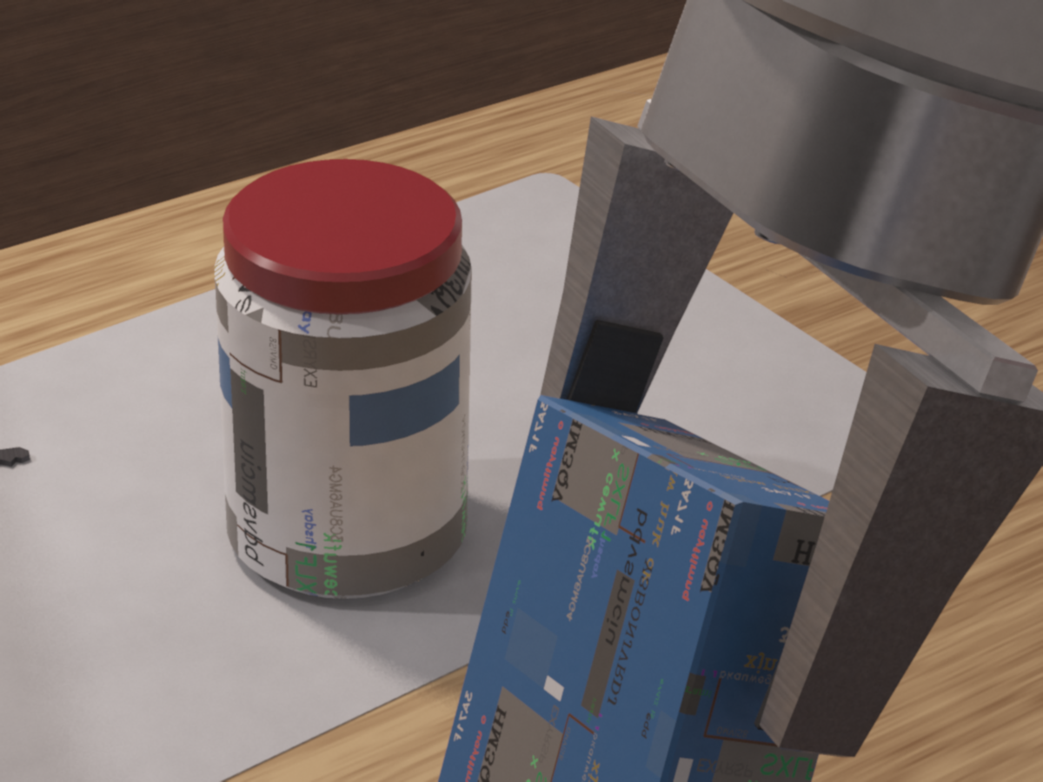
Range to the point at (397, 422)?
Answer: Roughly 810 millimeters
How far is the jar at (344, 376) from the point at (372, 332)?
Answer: Roughly 17 millimeters
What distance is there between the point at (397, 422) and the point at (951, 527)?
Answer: Roughly 446 millimeters
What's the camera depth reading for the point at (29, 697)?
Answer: Roughly 807 millimeters
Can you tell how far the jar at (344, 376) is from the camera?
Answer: Roughly 795 millimeters
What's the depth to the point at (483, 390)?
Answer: Roughly 956 millimeters
